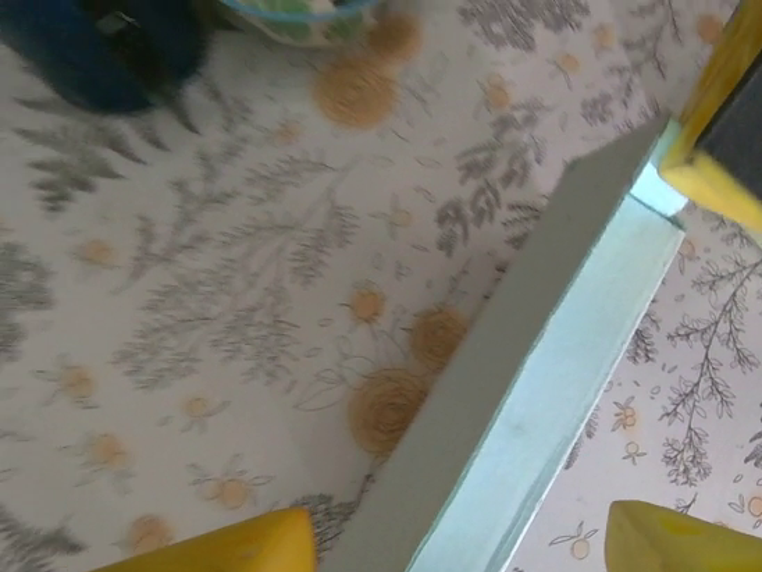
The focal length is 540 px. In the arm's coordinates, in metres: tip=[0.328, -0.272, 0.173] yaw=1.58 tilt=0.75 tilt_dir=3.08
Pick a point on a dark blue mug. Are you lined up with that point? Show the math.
Dark blue mug: at (116, 56)
Spot straight below the gripper: (451, 525)
Error right in the image ≈ -0.128 m
Error up in the image ≈ 0.174 m
Image right, in the arm's axes = (cos(yaw), sin(yaw)) = (cos(1.58), sin(1.58)) = (-0.009, 1.000)
Image up, in the arm's axes = (-sin(yaw), cos(yaw)) = (-1.000, -0.009)
Move = error right × image right + error up × image up = -0.128 × (-0.009, 1.000) + 0.174 × (-1.000, -0.009) = (-0.173, -0.130) m
Target = tip + move = (0.328, -0.272) + (-0.173, -0.130) = (0.155, -0.402) m
Distance to move = √((-0.173)² + (-0.130)²) = 0.216 m
Lined up (within 0.02 m)? 0.216 ≥ 0.02, so no
